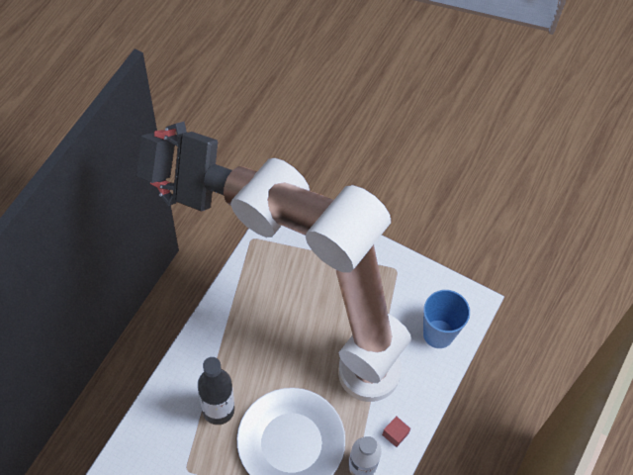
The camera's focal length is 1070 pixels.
[INFO] viewer distance to the cup at [444, 317]: 2.04 m
[INFO] real distance the bottle at [216, 393] to the cube at [396, 431]: 0.34 m
[INFO] viewer distance to the box at [154, 158]: 1.82 m
